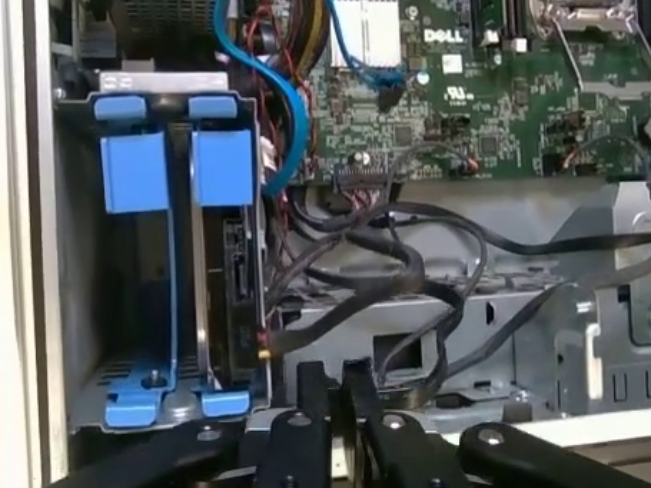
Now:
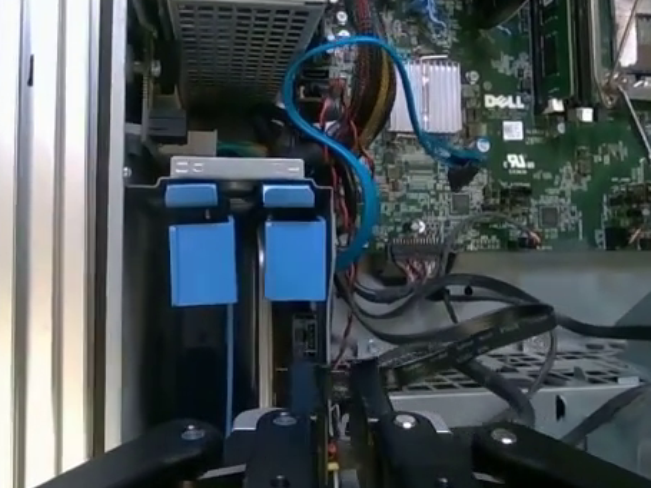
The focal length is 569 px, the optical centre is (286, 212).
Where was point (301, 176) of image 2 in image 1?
[225, 89]
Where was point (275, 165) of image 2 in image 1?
[200, 79]
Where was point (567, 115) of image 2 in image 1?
[502, 46]
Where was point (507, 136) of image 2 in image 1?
[446, 69]
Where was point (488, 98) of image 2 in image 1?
[428, 32]
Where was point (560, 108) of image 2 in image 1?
[495, 39]
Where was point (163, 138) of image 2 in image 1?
[95, 60]
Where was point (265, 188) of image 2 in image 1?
[191, 100]
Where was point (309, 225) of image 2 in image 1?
[234, 134]
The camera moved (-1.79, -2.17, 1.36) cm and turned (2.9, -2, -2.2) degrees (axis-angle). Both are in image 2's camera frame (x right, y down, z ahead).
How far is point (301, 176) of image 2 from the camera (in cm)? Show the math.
Same point in image 1: (225, 89)
Lens distortion: small
Without the rotation = (225, 89) rotated by (-2.9, 2, 2.2) degrees = (250, 117)
Parallax in y = 117 - 176 = -59 px
Pixels from centre = 117 - 212 = -95 px
Depth = (focal length × move down - pixels from centre × move ahead) / parallax = (569 × (-2.17) - (-95) × 1.36) / (-59) = (-1234.73 - (-129.2)) / (-59) = -1105.53 / (-59) = 18.7 cm
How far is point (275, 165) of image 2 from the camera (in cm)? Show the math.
Same point in image 1: (200, 79)
Lens distortion: small
Without the rotation = (200, 79) rotated by (-2.9, 2, 2.2) degrees = (226, 107)
Parallax in y = 107 - 165 = -58 px
Pixels from centre = 107 - 212 = -105 px
Depth = (focal length × move down - pixels from centre × move ahead) / parallax = (569 × (-2.17) - (-105) × 1.36) / (-58) = (-1234.73 - (-142.8)) / (-58) = -1091.93 / (-58) = 18.8 cm
